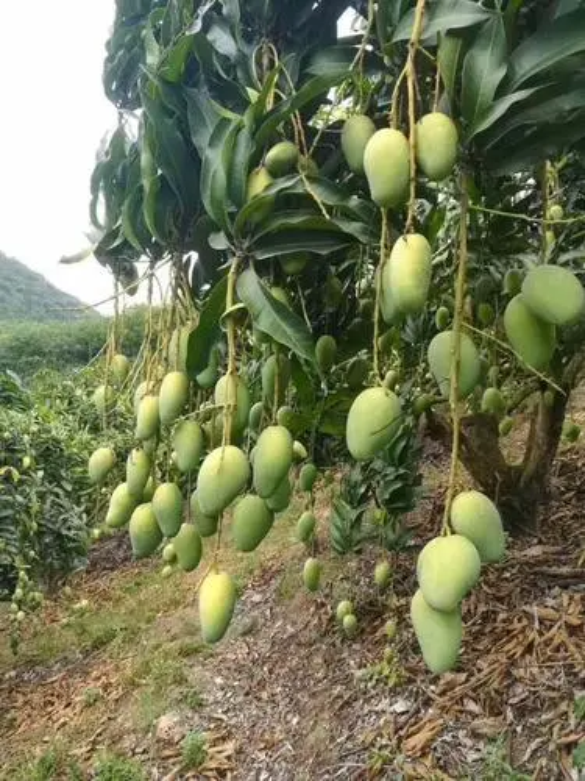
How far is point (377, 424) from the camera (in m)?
0.673
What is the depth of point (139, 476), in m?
0.881
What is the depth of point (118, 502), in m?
0.918
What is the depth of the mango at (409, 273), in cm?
60.4
